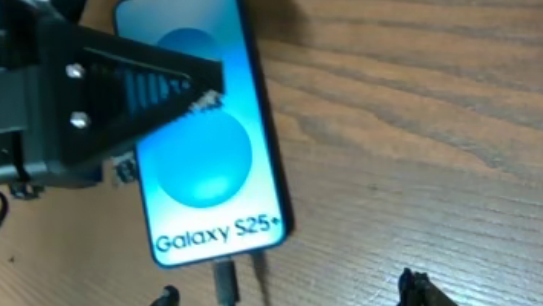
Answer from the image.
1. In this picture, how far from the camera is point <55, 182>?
Approximately 212 mm
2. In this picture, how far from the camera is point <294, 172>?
Approximately 265 mm
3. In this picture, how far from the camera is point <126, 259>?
Approximately 345 mm
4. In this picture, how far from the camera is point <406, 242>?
Approximately 229 mm
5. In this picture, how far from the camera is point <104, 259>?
Approximately 359 mm
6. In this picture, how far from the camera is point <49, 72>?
Approximately 199 mm
